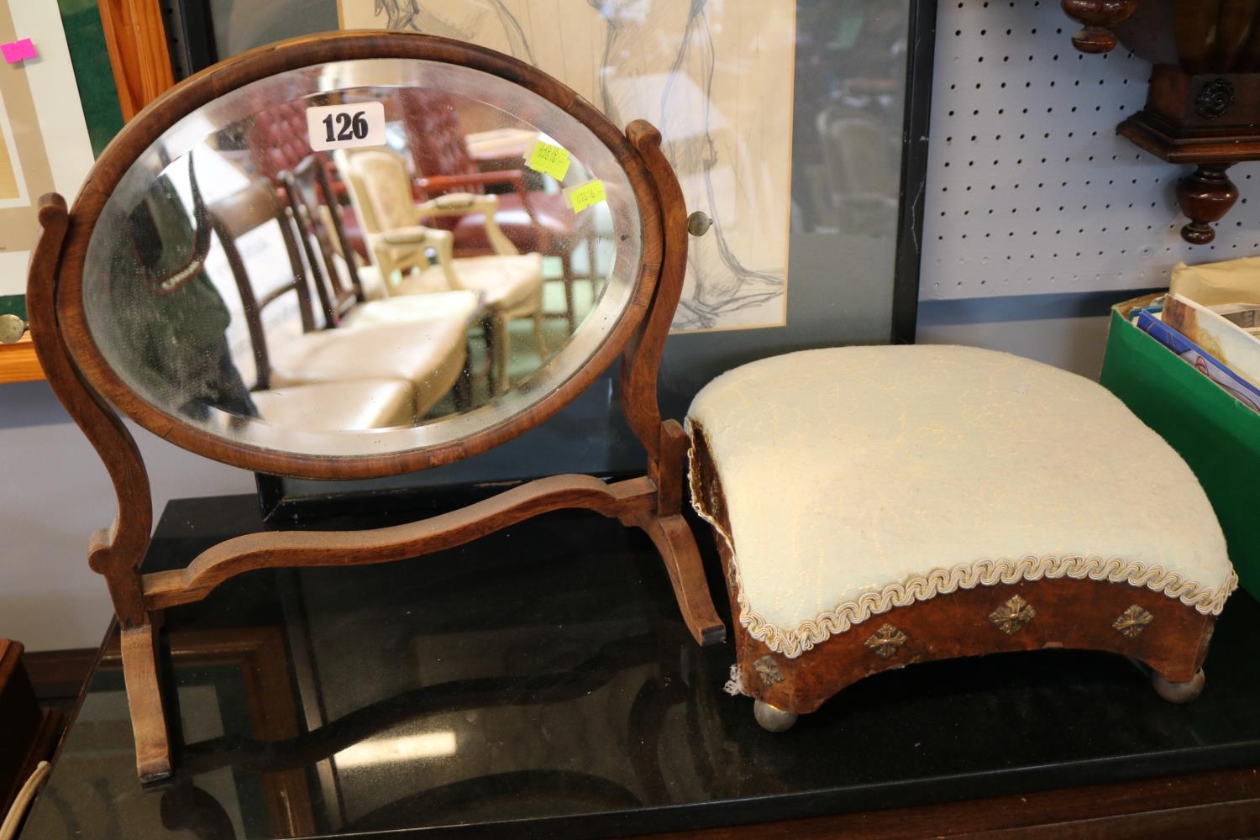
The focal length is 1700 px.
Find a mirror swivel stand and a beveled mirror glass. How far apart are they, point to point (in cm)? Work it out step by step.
Mirror swivel stand: pixel (380, 543), depth ≈ 113.1 cm
Beveled mirror glass: pixel (360, 259), depth ≈ 108.9 cm
Gap across the image ≈ 18.5 cm
Depth gap = 113.1 - 108.9 = 4.2 cm
Distance = √(gap across the image² + depth gap²) = √(18.5² + 4.2²) = 19.0 cm
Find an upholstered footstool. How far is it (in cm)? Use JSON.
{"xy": [945, 519], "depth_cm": 102.3}
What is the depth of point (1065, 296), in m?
1.37
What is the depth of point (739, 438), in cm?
111.4
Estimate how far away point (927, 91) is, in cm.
121.6
